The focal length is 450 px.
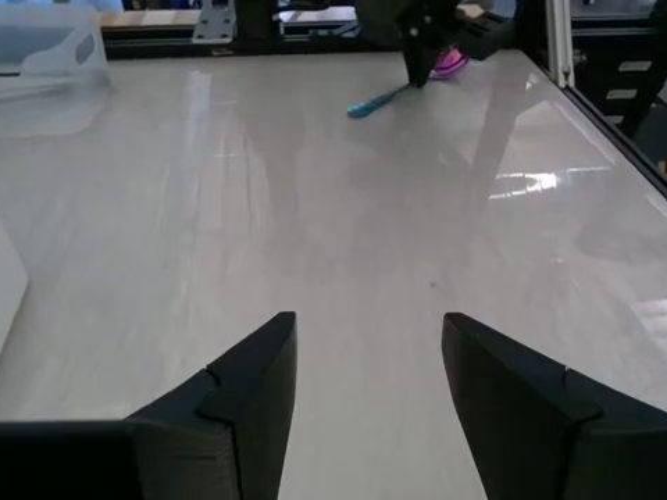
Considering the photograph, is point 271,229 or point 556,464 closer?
point 556,464

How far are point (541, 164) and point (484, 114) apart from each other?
10.1 cm

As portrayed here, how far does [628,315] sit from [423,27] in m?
0.324

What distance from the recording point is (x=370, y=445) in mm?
247

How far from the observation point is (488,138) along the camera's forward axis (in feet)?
1.528

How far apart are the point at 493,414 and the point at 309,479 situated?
183mm

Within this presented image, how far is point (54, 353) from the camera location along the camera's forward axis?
27.6cm

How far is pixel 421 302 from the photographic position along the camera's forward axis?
0.313 m

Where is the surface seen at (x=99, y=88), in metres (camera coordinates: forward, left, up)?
(0.478, 0.251, 0.174)

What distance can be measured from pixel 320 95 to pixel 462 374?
0.477m

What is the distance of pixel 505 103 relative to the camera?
0.523 metres

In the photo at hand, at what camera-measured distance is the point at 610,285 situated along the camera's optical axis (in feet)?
1.081

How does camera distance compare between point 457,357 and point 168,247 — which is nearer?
point 457,357

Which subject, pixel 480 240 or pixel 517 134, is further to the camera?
pixel 517 134

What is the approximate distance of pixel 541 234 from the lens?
0.364 metres

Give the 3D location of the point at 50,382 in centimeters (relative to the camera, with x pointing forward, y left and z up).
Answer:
(26.2, 16.8, -7.9)

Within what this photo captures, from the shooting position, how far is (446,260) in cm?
34.2
